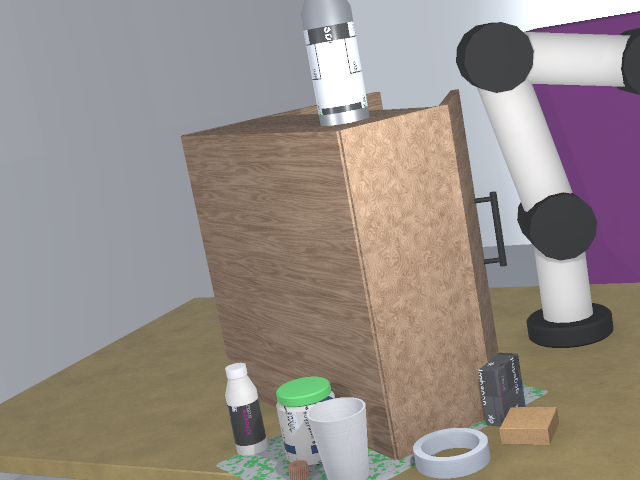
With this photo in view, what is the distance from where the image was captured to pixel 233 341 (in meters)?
1.645

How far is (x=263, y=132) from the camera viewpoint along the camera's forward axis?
1.385 metres

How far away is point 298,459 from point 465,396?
0.809 ft

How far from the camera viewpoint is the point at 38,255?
400.3 centimetres

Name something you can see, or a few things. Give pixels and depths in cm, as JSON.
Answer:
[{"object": "gear", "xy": [299, 470], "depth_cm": 128.7}, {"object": "bottle", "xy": [244, 411], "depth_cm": 138.8}]

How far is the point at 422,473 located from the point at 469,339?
205 millimetres

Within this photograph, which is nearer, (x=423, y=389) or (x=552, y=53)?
(x=423, y=389)

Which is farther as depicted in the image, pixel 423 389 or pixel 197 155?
pixel 197 155

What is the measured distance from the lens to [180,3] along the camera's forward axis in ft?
16.151

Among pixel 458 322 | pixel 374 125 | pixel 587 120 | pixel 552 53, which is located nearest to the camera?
pixel 374 125

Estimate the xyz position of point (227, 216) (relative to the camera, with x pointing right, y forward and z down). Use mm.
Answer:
(-146, 1536, -37)

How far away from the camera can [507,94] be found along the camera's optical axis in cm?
153.1

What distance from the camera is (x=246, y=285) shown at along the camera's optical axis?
1.544 meters

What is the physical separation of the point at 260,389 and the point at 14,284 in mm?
2542

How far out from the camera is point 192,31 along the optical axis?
499.7 cm

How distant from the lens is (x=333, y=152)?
1227 millimetres

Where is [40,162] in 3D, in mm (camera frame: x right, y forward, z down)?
(-1161, 4041, -322)

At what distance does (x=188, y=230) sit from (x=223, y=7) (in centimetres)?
127.0
